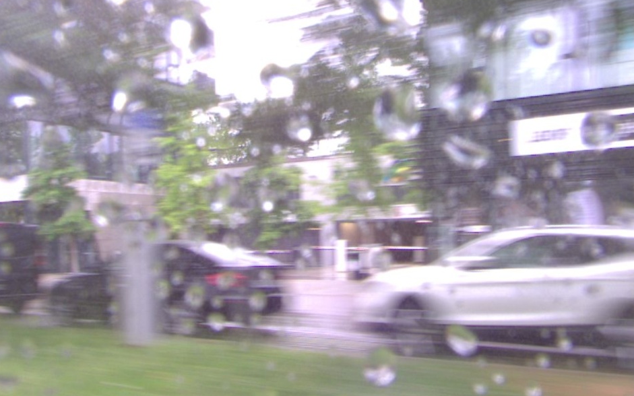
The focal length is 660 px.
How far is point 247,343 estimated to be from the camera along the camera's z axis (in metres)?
7.93

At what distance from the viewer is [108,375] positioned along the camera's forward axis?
6791 mm

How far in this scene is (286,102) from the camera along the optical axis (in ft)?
19.9

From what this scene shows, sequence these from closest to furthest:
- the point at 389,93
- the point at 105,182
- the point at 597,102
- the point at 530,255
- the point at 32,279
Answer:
1. the point at 389,93
2. the point at 530,255
3. the point at 32,279
4. the point at 597,102
5. the point at 105,182

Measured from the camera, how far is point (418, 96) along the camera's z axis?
6537 millimetres

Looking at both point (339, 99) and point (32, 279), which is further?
point (32, 279)

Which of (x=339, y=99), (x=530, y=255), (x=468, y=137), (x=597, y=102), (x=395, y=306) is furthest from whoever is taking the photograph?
(x=468, y=137)

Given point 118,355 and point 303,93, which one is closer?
point 303,93

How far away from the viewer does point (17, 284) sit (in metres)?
14.1

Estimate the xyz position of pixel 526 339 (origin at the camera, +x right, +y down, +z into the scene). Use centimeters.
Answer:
(237, 154, 733)

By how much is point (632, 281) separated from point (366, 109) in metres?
3.38

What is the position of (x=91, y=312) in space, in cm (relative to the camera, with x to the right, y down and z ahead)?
(-332, 163, 975)

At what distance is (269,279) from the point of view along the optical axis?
414 inches

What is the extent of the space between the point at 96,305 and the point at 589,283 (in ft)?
21.9

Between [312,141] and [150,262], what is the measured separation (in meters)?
3.81

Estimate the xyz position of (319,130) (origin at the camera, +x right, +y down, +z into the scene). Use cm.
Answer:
(3, -59, 614)

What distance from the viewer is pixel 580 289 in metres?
7.22

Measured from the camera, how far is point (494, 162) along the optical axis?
19.2 m

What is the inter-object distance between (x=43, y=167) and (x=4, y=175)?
11.0 ft

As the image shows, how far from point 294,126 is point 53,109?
5.00m

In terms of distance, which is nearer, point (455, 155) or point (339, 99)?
point (339, 99)

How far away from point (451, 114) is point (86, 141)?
42.1 ft

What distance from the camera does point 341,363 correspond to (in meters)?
6.77
